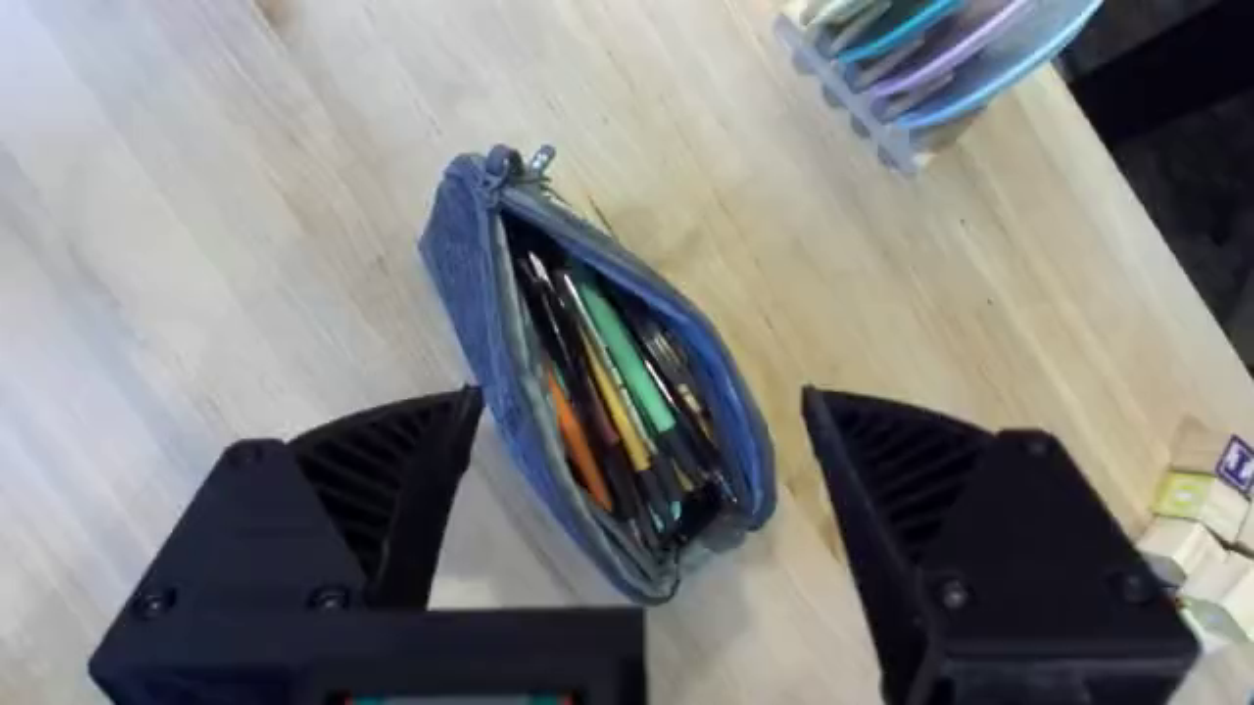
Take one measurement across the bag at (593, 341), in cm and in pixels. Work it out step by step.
Real size ≈ 22.0 cm
Endpoints: (513, 150), (688, 565)
Size in the image = √((688 - 513)² + (565 - 150)²) = 450 px
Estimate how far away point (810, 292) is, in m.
0.43
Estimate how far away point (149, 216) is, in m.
0.36
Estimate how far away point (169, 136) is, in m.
0.36
